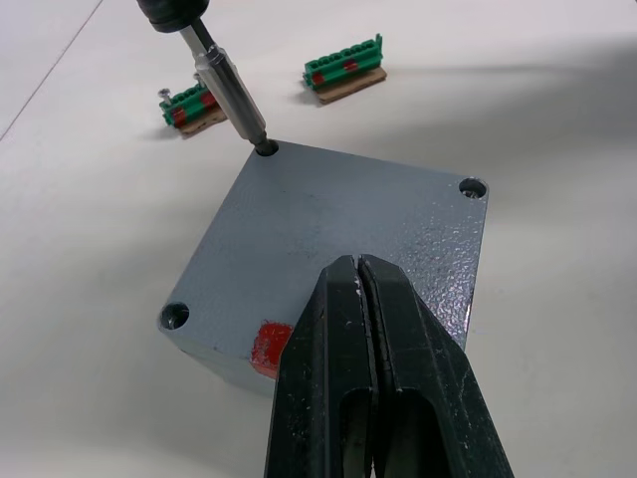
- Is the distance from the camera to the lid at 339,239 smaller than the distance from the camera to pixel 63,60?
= yes
